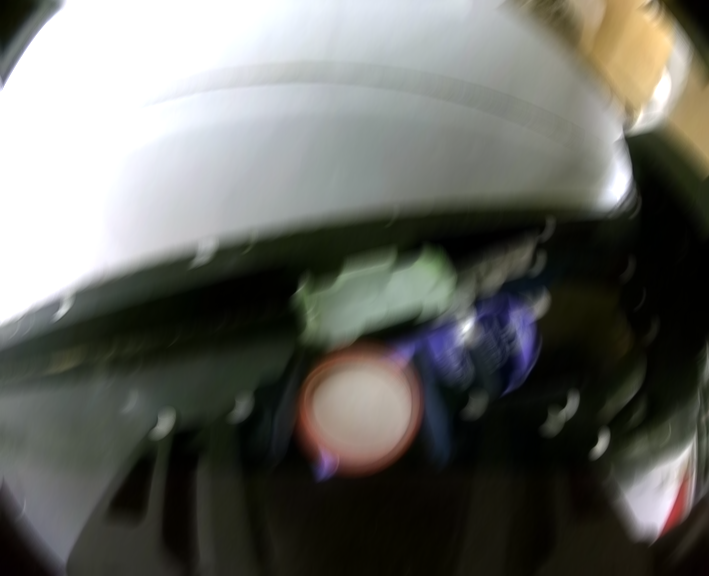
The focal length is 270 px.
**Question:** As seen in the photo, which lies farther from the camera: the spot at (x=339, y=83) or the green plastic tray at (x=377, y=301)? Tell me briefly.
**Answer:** The green plastic tray at (x=377, y=301), by depth.

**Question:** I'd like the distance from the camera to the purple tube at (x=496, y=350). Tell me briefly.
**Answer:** Close to 129mm.

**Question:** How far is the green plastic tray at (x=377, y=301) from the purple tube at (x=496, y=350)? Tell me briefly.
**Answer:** Roughly 70mm in a straight line.

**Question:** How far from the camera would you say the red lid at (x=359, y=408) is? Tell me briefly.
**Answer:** It's about 103mm away.

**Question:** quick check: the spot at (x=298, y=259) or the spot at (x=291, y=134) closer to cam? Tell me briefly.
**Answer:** The spot at (x=291, y=134) is in front.

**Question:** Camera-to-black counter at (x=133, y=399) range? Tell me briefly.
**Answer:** The black counter at (x=133, y=399) sits about 98mm away.

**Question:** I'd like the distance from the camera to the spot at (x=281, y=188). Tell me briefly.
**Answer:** 106mm from the camera.

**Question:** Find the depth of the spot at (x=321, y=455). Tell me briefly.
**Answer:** I'd say 93mm.

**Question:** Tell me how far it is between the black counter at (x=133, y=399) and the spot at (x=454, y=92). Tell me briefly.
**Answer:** My estimate is 214mm.

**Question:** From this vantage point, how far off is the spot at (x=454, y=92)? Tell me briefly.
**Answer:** The camera is 89mm from the spot at (x=454, y=92).

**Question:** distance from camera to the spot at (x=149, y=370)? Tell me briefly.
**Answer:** 109mm from the camera.

